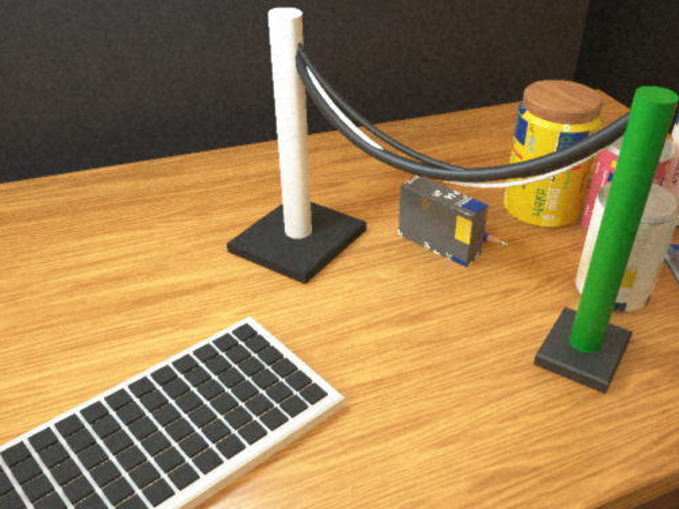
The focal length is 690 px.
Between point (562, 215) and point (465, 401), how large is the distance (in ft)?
0.940

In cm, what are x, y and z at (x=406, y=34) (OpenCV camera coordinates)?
(9.8, -31.5, 99.0)

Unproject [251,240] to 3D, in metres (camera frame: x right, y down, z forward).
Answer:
(-0.088, -0.013, 0.714)

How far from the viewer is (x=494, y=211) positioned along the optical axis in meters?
0.783

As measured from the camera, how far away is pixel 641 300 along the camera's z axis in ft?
2.058

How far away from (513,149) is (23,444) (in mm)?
535

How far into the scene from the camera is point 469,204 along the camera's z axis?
67.7 cm

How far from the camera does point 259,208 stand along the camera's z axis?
0.790 m

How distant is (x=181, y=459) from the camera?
0.495m

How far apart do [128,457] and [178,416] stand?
0.150ft

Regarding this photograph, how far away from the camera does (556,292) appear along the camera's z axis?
0.664 meters

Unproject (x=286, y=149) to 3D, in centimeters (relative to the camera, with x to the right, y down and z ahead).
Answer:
(-4.8, -9.9, 65.7)

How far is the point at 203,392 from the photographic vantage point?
0.546 m

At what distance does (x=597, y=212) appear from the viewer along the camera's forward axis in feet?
1.991

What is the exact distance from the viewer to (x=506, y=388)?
563 mm
